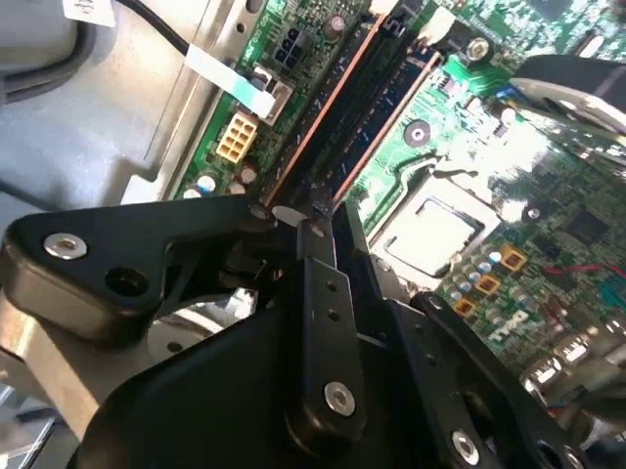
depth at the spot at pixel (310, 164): 0.17m.
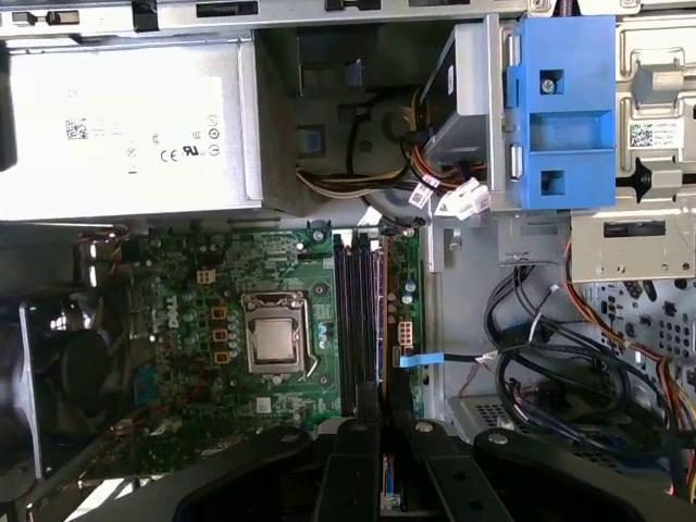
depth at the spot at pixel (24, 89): 0.20m.
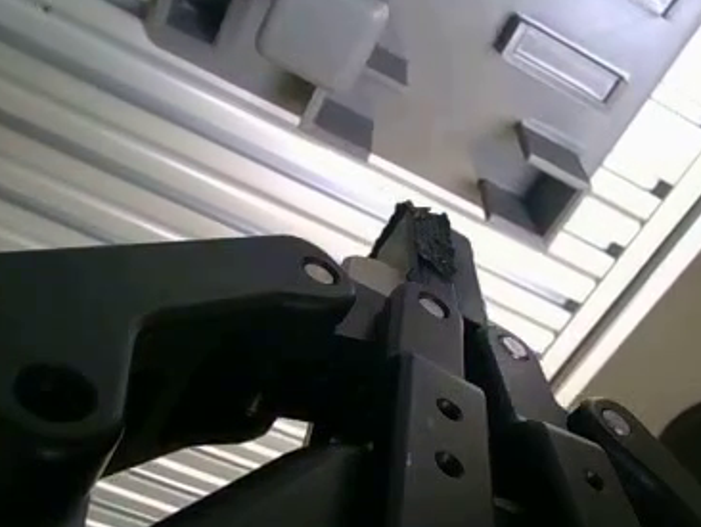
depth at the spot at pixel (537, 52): 0.33m.
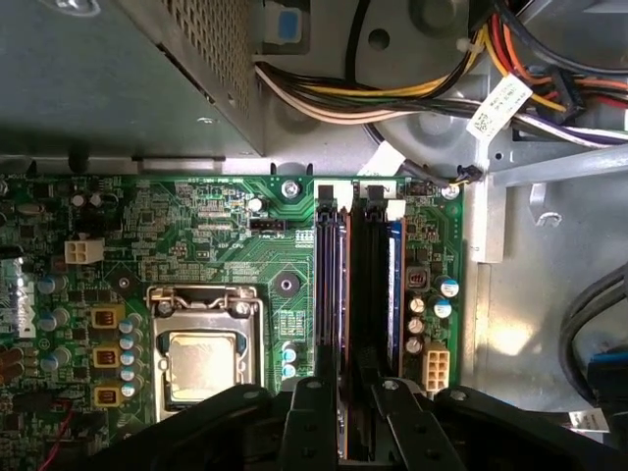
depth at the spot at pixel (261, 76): 0.16m.
